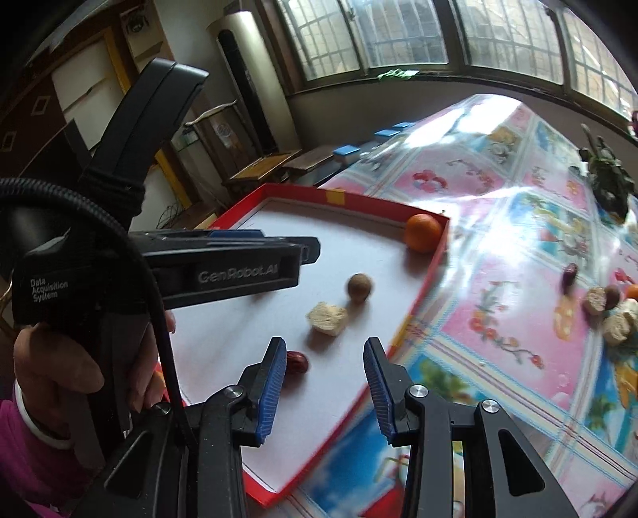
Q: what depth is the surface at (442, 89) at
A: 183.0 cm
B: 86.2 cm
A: B
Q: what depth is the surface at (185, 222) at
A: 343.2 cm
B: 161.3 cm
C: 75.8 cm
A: B
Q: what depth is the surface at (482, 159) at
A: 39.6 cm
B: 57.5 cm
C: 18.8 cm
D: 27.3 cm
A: D
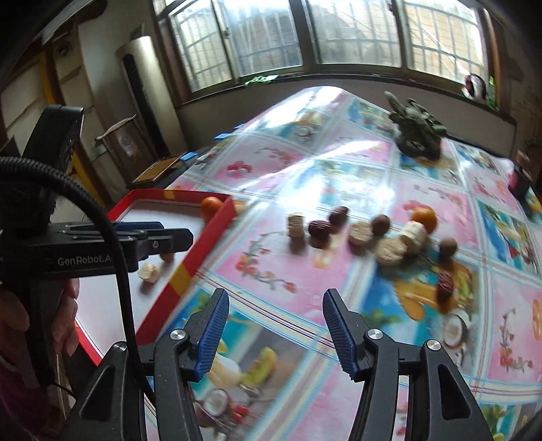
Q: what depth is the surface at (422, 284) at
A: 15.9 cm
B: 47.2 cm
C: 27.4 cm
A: A
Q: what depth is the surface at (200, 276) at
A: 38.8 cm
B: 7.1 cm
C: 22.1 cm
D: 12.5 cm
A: C
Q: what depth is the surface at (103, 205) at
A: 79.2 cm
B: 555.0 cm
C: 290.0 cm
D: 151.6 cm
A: D
